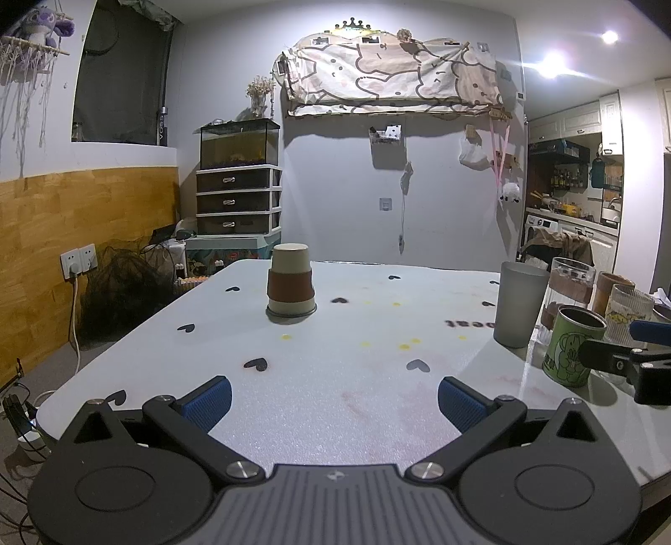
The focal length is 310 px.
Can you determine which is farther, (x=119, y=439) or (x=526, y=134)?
(x=526, y=134)

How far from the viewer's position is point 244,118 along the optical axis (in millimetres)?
1187

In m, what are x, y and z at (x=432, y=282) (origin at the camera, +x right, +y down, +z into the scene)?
(0.212, -0.052, 0.658)

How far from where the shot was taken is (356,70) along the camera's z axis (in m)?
1.04

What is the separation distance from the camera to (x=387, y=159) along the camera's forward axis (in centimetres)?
120.1

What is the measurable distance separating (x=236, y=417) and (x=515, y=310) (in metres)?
0.36

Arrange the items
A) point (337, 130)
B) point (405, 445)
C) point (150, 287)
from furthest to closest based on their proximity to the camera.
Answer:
point (337, 130) > point (150, 287) > point (405, 445)

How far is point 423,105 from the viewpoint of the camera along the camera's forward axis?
41.68 inches

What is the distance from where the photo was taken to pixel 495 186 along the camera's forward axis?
1.17m

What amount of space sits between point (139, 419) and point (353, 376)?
269 mm

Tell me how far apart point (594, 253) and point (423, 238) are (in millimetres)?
1582

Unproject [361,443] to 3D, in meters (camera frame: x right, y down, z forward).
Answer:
(0.022, 0.114, 0.241)

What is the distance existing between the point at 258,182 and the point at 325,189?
0.31 m

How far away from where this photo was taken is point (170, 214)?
4.221 feet

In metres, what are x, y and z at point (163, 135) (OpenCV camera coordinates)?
(-0.834, -0.835, 1.192)

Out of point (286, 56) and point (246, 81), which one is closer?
point (286, 56)

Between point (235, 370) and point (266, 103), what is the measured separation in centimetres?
125.0

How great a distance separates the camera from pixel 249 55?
106.1cm

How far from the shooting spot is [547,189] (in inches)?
108.32

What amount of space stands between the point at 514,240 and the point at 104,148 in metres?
1.74

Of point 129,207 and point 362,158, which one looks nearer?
point 129,207

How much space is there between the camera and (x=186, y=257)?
1.14 metres

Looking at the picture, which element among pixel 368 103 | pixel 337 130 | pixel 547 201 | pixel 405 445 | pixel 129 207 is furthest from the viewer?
pixel 547 201
